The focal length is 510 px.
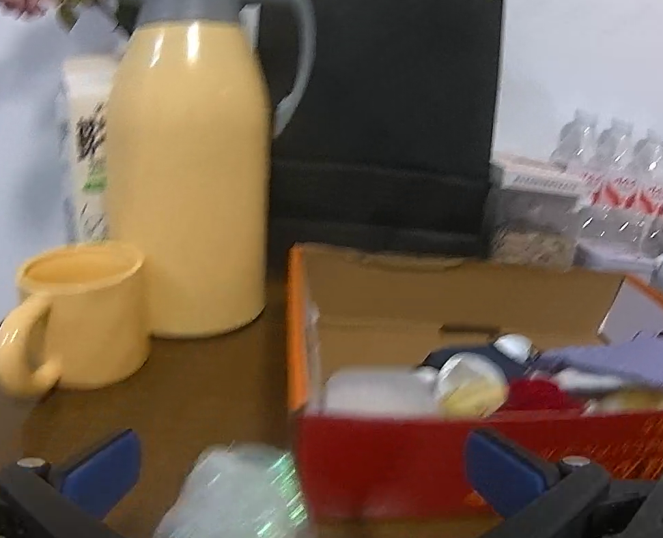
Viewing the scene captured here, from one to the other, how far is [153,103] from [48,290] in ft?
0.505

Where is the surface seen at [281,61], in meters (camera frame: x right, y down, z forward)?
(-0.048, -0.212, 0.487)

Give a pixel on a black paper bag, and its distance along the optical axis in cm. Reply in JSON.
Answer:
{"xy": [383, 117], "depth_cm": 50.5}

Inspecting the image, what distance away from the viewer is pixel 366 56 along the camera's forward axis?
1.596ft

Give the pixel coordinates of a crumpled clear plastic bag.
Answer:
(240, 506)

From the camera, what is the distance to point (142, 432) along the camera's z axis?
285 millimetres

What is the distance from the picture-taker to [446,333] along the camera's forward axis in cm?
44.3

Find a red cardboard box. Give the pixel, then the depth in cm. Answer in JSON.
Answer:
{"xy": [394, 464], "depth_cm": 21.6}

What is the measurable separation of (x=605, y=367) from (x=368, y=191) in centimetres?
30.5

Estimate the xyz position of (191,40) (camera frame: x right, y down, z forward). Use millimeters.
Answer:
(-102, -174, 347)

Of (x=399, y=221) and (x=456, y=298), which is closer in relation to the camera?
(x=456, y=298)

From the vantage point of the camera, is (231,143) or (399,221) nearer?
(231,143)

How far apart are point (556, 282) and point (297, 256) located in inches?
9.50

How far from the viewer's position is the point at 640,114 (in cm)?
61.1

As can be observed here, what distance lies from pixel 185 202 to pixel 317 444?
0.747 ft

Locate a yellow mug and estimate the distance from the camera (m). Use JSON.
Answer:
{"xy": [76, 322], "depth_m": 0.302}

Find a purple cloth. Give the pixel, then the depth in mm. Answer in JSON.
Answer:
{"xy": [649, 359], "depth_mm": 282}

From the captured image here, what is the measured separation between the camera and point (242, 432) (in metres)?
0.295

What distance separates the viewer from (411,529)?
0.228 meters

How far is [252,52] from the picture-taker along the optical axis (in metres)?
0.390

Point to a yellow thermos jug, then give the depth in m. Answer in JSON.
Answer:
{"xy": [192, 178], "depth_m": 0.366}

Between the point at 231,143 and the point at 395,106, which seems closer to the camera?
the point at 231,143

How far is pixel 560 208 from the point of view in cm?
50.2
